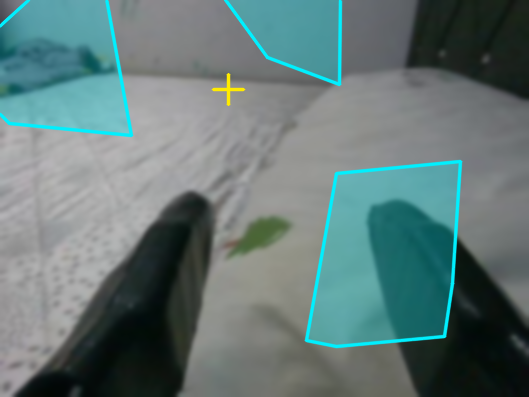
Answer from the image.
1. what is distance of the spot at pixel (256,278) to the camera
18.6 centimetres.
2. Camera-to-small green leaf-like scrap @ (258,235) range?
22.3 centimetres.
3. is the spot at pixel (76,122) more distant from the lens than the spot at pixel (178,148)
Yes.
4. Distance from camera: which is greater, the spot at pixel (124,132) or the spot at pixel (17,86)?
The spot at pixel (17,86).
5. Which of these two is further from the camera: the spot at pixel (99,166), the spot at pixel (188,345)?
The spot at pixel (99,166).
